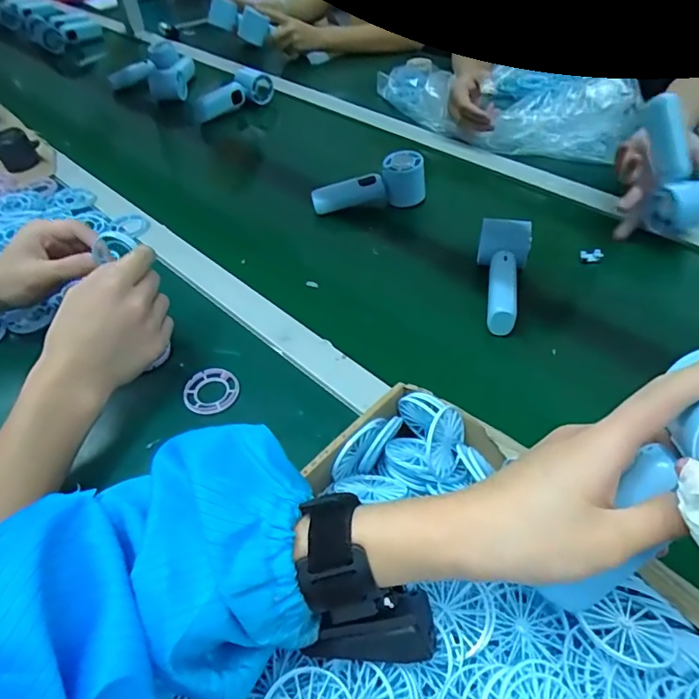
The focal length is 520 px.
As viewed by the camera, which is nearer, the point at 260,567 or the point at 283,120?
the point at 260,567

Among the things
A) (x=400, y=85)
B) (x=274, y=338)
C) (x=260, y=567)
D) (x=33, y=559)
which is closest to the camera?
(x=33, y=559)

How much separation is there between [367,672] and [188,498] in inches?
5.41

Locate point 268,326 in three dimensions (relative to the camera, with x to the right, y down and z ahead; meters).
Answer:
(-0.086, -0.025, 0.560)

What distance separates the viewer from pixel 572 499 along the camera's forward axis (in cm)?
23.1

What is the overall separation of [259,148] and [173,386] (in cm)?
65.6

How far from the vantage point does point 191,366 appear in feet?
1.77

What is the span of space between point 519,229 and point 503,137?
0.967 ft

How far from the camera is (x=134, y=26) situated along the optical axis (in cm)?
136.3

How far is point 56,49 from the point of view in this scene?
53.72 inches

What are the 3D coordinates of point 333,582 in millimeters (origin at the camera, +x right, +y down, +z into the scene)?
(-8, 109, 246)

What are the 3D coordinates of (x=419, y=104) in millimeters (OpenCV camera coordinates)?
(123, -428, 915)

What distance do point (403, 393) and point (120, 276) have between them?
27.0 centimetres

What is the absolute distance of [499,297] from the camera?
536mm

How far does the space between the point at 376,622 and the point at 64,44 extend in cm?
163.8

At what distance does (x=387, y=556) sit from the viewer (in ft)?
0.80

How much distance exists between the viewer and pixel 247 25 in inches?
43.70

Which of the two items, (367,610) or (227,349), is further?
(227,349)

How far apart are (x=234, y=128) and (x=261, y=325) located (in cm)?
62.1

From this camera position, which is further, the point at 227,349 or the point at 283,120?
the point at 283,120

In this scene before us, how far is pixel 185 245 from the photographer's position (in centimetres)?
70.1

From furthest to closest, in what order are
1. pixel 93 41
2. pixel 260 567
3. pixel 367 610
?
pixel 93 41 > pixel 367 610 > pixel 260 567

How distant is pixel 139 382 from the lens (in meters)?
0.52
